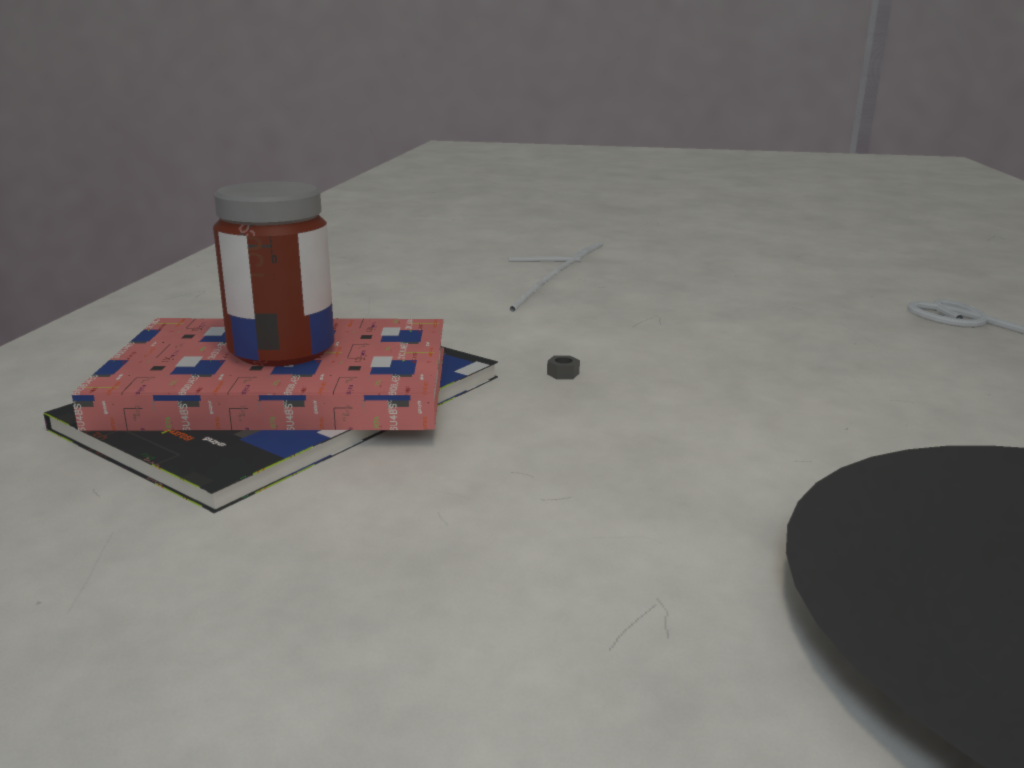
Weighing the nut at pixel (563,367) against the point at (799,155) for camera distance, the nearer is the nut at pixel (563,367).
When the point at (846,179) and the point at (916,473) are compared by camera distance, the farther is the point at (846,179).
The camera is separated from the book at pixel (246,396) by 18.5 inches.
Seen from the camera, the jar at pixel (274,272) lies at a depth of 18.9 inches.
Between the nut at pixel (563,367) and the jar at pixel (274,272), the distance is 7.8 inches.
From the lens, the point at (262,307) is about 19.2 inches away.
